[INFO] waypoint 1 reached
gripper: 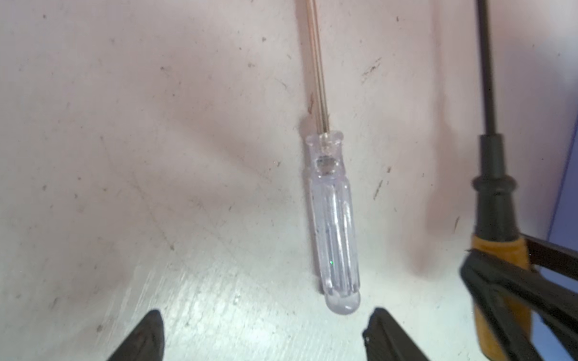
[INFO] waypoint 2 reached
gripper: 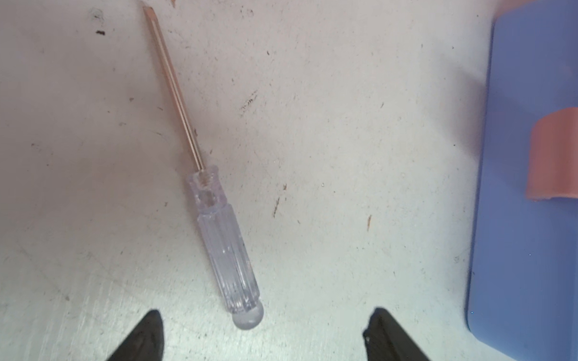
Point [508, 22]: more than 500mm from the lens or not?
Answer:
No
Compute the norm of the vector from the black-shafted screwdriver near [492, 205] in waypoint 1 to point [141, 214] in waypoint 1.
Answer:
141mm
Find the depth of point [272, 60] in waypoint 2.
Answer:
169mm
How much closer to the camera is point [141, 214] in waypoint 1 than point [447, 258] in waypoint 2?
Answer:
146mm
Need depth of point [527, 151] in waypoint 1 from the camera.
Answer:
231mm
